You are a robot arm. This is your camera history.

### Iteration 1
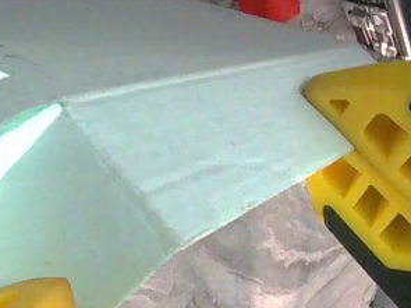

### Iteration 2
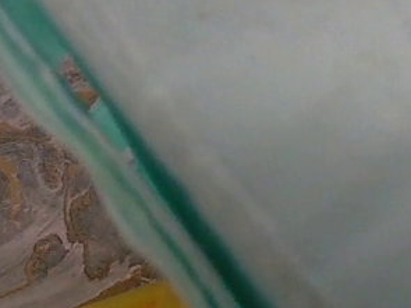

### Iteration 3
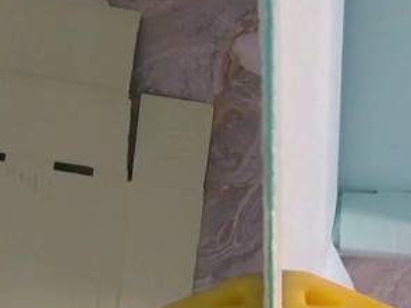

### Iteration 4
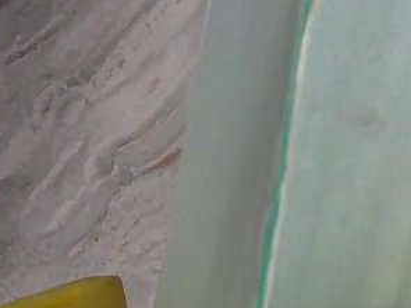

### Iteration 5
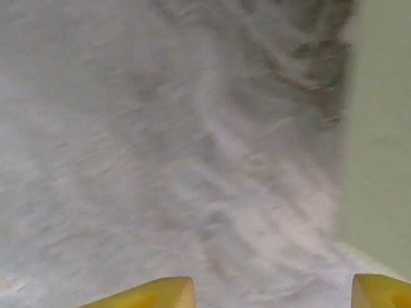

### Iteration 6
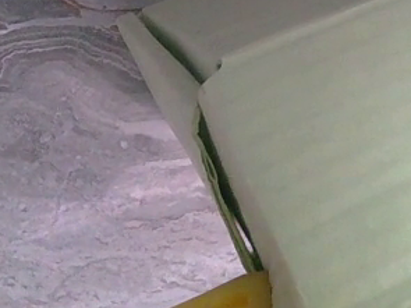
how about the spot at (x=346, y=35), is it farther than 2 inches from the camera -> yes
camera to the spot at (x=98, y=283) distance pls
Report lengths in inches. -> 8.1
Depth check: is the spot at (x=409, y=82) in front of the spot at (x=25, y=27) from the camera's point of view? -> yes
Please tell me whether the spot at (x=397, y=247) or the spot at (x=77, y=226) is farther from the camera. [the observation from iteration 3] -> spot at (x=77, y=226)
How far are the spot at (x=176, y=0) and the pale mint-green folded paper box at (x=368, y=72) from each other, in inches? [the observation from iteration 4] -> 4.4
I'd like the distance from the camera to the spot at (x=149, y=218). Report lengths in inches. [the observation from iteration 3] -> 11.1
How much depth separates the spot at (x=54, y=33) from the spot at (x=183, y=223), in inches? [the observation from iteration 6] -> 1.5
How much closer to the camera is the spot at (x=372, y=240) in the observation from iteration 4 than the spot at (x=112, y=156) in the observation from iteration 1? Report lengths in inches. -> 1.2
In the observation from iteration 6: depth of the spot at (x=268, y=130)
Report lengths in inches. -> 2.9
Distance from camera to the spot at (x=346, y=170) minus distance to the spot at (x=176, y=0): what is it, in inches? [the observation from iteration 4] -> -3.9
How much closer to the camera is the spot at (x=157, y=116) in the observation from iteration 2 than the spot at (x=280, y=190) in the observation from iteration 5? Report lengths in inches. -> 5.6
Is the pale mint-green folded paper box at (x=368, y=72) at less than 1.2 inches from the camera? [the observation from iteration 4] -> no
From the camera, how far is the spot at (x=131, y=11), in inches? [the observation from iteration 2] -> 3.9
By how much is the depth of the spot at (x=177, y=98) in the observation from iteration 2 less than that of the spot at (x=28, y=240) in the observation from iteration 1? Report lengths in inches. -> 1.0
